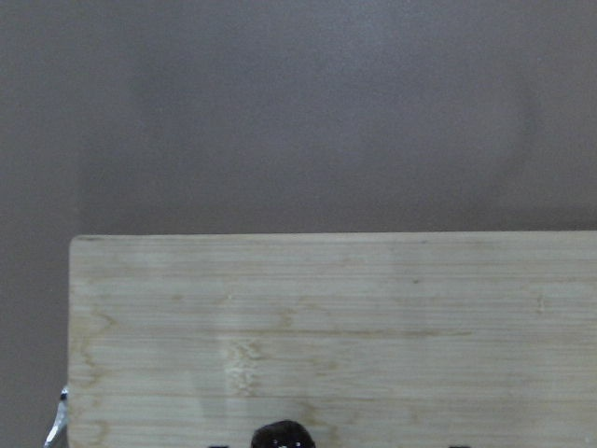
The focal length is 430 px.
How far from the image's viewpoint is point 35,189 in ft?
0.65

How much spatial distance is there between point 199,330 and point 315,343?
48mm

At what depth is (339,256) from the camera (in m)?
0.17

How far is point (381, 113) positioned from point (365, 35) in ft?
0.12

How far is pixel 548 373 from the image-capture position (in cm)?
16.9

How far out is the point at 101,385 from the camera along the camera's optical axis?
17.9 centimetres

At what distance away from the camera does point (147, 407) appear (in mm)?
177

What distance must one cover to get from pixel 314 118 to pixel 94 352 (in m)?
0.14

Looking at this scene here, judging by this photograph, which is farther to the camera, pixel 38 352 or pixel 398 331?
pixel 38 352

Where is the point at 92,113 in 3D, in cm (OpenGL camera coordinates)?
(-9.6, 5.1, -20.0)

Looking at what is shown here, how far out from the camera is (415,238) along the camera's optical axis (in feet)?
0.57

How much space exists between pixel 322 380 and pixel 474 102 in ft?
0.45

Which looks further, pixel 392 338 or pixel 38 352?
pixel 38 352

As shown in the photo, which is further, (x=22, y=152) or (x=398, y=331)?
(x=22, y=152)

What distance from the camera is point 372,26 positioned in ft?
0.64

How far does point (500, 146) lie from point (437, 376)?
0.334ft

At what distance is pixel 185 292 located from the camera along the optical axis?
0.18 m

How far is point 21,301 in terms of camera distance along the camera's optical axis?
0.645ft

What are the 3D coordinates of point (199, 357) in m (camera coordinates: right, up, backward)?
(-0.041, -0.055, -0.177)

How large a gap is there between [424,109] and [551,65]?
2.30 inches

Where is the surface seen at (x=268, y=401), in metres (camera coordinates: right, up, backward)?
(-0.013, -0.073, -0.175)
